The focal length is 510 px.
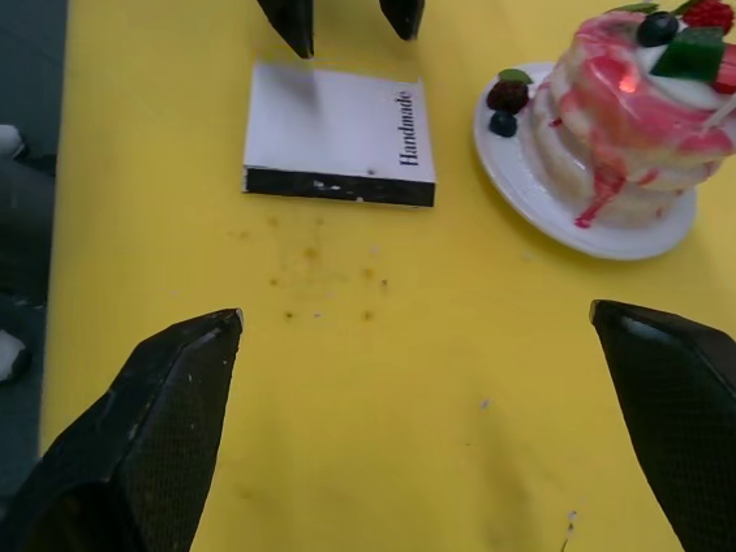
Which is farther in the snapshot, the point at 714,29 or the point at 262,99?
the point at 262,99

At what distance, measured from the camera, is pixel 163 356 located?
7.4 cm

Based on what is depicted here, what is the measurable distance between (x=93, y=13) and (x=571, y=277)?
0.267 m

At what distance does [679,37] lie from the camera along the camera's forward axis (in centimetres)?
18.8

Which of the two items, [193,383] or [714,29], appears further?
[714,29]

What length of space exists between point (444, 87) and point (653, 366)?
0.226 metres

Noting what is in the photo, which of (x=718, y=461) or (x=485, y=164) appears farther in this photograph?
(x=485, y=164)

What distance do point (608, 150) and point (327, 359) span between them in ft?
0.468

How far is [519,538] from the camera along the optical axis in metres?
0.175

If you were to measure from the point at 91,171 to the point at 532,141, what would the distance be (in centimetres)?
19.5

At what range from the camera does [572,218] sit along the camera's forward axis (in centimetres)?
23.2

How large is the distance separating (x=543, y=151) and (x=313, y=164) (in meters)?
0.106

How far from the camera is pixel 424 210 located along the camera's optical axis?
233 millimetres

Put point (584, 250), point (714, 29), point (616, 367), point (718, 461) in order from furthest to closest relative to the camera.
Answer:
point (584, 250) → point (714, 29) → point (616, 367) → point (718, 461)

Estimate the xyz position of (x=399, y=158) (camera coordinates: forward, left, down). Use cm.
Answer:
(23.8, -1.5, -5.5)

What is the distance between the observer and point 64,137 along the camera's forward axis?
0.216 meters

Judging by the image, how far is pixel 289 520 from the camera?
162 millimetres

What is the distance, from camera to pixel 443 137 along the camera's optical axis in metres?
0.258

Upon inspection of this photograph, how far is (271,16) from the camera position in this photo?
22.1 centimetres

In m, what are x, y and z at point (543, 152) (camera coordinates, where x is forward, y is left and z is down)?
(0.232, -0.081, -0.057)

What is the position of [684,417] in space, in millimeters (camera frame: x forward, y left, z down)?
(73, -46, 21)

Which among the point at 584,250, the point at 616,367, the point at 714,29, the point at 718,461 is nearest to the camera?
the point at 718,461

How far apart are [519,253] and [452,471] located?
0.104 metres
